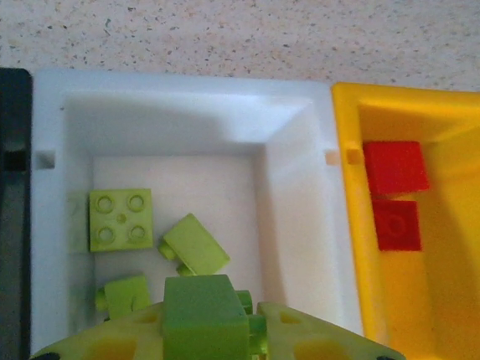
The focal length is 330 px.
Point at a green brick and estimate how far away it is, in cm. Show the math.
Position in the image: (203, 306)
Edge pixels: (162, 338), (249, 338)
Apparent size = 249 - 162 = 87 px
True size ≈ 1.9 cm
Depth = focal length * true size / apparent size = 330 * 1.9 / 87 = 7.2 cm
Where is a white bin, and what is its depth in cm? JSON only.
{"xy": [292, 210], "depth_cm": 16.2}
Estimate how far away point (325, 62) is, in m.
0.240
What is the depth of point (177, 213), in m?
0.196
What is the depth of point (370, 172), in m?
0.195
